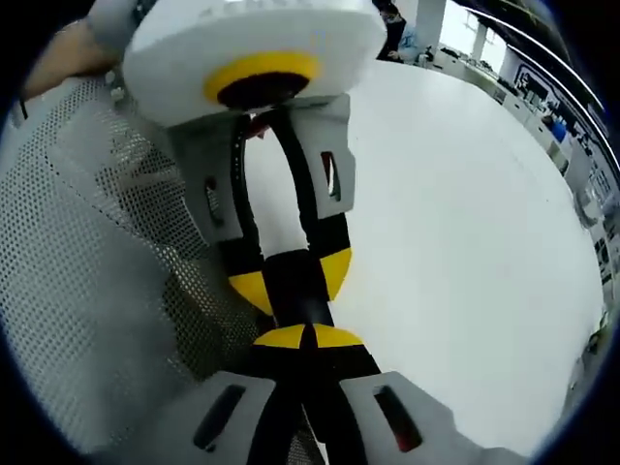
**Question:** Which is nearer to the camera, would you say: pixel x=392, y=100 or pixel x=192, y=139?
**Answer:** Pixel x=192, y=139, by the look of it.

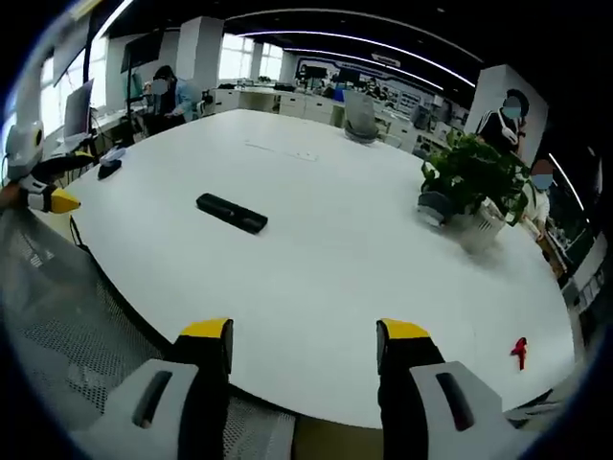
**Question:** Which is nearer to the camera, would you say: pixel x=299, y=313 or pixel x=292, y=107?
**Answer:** Pixel x=299, y=313, by the look of it.

